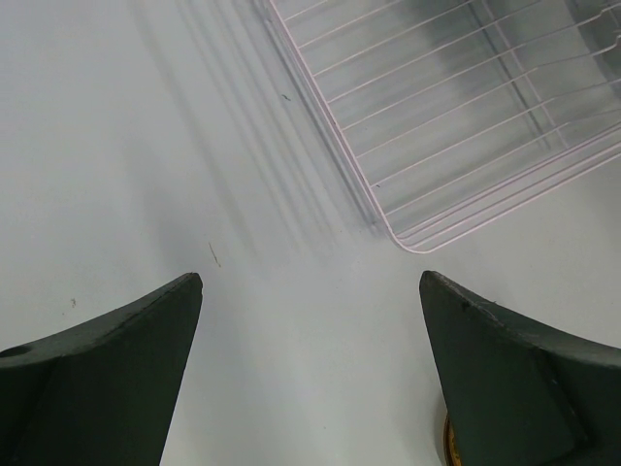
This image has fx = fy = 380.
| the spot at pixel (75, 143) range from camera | 36.2cm. |
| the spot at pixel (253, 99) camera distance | 37.1cm. |
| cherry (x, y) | Can't see any cherry. |
